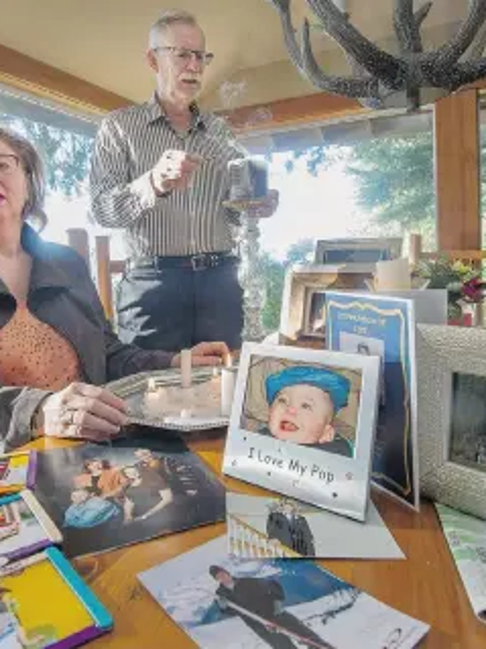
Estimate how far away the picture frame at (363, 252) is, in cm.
185.4
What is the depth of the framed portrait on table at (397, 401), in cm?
62.3
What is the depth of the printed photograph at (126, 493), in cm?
63.9
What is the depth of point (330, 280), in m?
1.56
